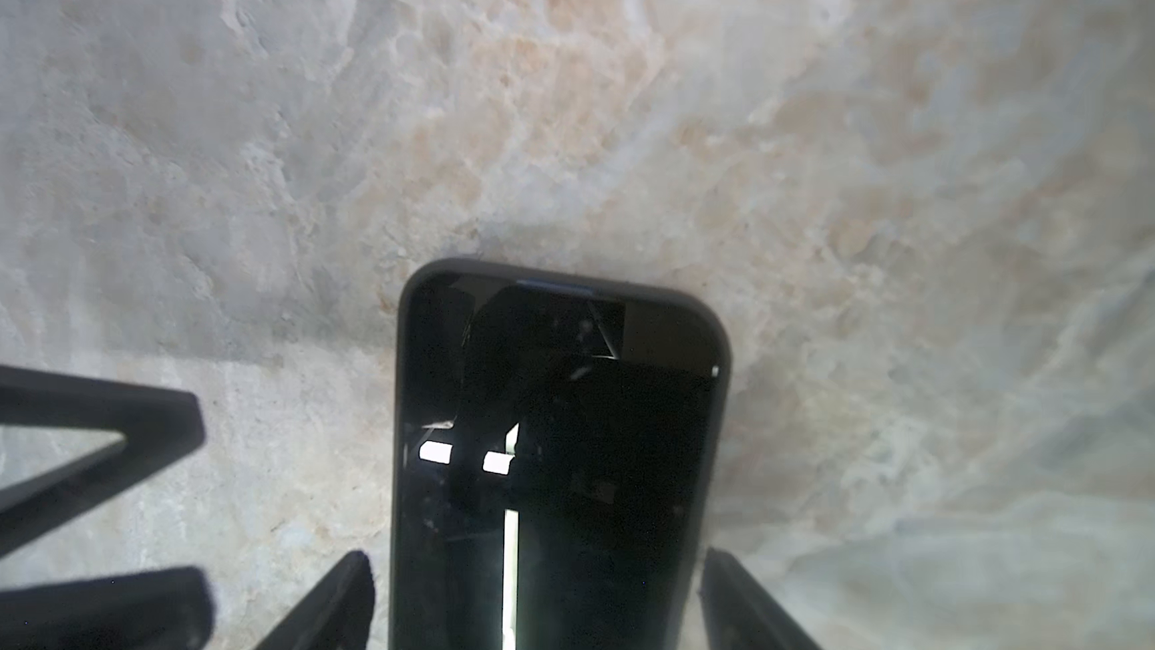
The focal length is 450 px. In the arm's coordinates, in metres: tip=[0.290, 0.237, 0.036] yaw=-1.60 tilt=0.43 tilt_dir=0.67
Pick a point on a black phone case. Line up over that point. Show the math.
Black phone case: pixel (409, 473)
Spot straight below the gripper: (553, 526)
Offset right in the picture ≈ -0.040 m
Offset up in the picture ≈ 0.008 m
Picture right, in the arm's axes = (cos(yaw), sin(yaw)) = (cos(-1.60), sin(-1.60)) = (-0.029, -1.000)
Picture up, in the arm's axes = (-sin(yaw), cos(yaw)) = (1.000, -0.029)
Move = offset right × picture right + offset up × picture up = -0.040 × (-0.029, -1.000) + 0.008 × (1.000, -0.029) = (0.009, 0.040) m
Goal = tip + move = (0.290, 0.237) + (0.009, 0.040) = (0.299, 0.277) m
Length of the move = √(0.009² + 0.040²) = 0.041 m
Lined up already (within 0.02 m)? 0.041 ≥ 0.02, so no
